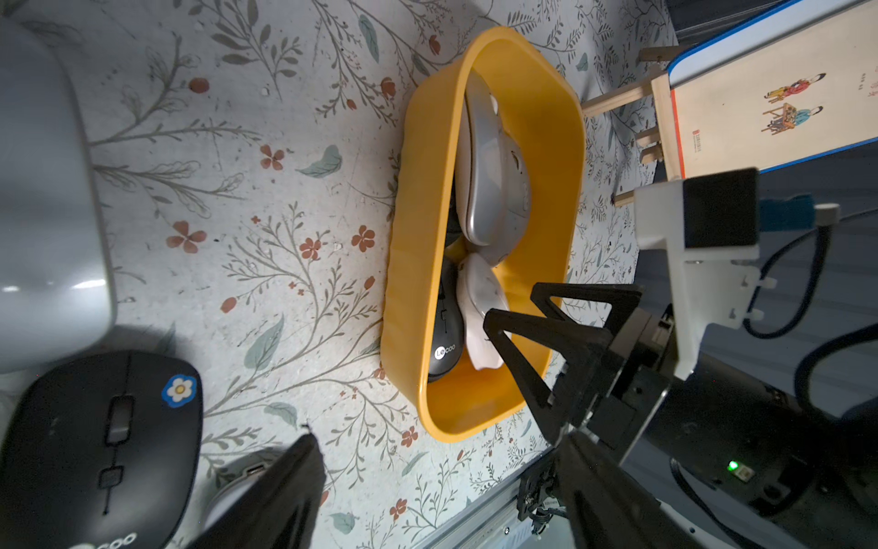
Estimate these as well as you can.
With respect to the TCP, which is closer, the white mouse seen at (480, 292) or the flower sticker seen at (181, 390)? flower sticker
Next target the black mouse seen at (99, 458): what gripper-frame move gets the fingertips there, in inches? Positive means right and down and forward. [-5.0, +0.9, +0.5]
How big is the sideways gap from the hand to the dark mouse seen at (446, 349), and which way, in inches? Count right as positive. +0.3
What's the depth of the dark mouse seen at (446, 349) in this frame, in inches? 8.8
